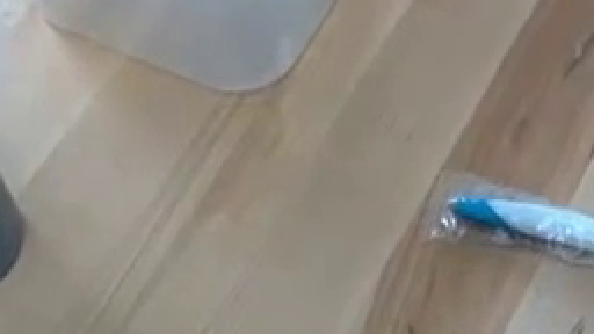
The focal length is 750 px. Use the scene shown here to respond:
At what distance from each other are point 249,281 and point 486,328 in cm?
7.9

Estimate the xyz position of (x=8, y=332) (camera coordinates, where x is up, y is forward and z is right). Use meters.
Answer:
(-0.058, 0.249, -0.101)

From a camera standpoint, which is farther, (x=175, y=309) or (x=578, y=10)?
(x=578, y=10)

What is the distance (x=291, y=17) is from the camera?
0.29 metres

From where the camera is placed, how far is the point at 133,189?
279mm

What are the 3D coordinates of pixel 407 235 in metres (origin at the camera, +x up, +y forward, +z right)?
(-0.024, 0.267, 0.037)

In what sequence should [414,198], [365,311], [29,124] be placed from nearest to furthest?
[365,311] → [414,198] → [29,124]

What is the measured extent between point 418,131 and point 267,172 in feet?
0.19

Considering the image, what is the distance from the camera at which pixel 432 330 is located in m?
0.25

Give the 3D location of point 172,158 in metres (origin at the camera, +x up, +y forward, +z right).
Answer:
(0.003, 0.286, -0.048)

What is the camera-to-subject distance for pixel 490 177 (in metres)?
0.28

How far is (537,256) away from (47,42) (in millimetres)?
213

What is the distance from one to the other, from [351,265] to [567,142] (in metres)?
0.09

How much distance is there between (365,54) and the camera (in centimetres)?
31.0

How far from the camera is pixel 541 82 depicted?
0.30 meters

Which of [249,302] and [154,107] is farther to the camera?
[154,107]

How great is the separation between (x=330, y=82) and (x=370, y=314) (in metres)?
0.10

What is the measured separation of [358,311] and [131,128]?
11.5cm

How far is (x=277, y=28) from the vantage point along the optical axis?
0.29m

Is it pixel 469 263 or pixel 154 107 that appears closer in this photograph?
pixel 469 263

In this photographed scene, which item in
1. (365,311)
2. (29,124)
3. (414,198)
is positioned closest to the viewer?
(365,311)

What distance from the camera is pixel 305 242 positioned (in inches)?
10.47

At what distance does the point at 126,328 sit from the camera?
24.9cm
